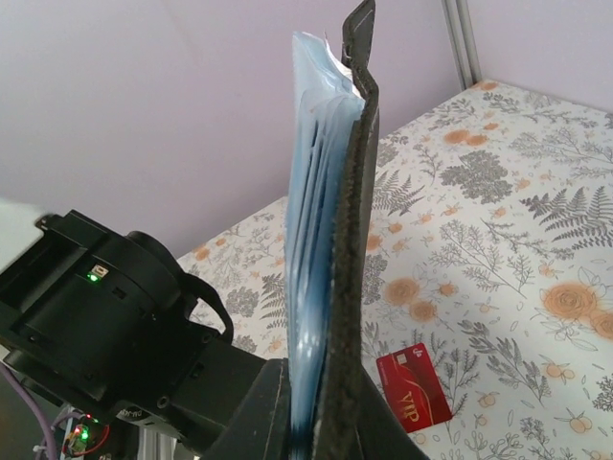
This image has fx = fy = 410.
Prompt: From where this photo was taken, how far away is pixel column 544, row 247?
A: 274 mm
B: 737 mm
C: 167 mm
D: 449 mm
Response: D

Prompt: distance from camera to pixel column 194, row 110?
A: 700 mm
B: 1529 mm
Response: A

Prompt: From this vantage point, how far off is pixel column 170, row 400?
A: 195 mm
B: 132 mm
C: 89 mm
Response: A

